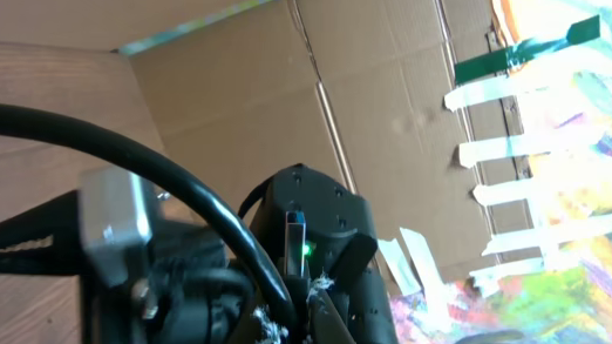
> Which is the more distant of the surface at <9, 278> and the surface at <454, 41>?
The surface at <454, 41>.
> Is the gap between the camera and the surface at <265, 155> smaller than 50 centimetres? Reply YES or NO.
NO.
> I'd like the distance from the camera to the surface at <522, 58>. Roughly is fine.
87 centimetres.
